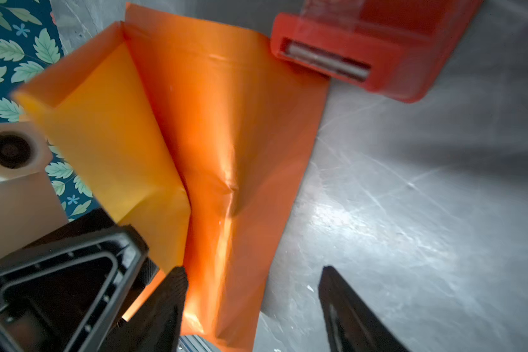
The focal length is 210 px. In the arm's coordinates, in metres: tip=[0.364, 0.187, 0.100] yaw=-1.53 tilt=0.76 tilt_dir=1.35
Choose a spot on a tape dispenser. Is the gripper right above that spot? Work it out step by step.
Tape dispenser: at (377, 54)
Spot straight below the gripper: (328, 203)
Error right in the image ≈ 0.034 m
Error up in the image ≈ 0.084 m
Image right, in the arm's axes = (cos(yaw), sin(yaw)) = (cos(-1.53), sin(-1.53)) = (0.041, -0.999)
Image up, in the arm's axes = (-sin(yaw), cos(yaw)) = (0.999, 0.041)
Move = error right × image right + error up × image up = 0.034 × (0.041, -0.999) + 0.084 × (0.999, 0.041) = (0.085, -0.031) m
Target = tip + move = (0.364, 0.187) + (0.085, -0.031) = (0.449, 0.156) m
Distance to move = √(0.085² + (-0.031)²) = 0.090 m
Lined up (within 0.02 m)? 0.090 ≥ 0.02, so no
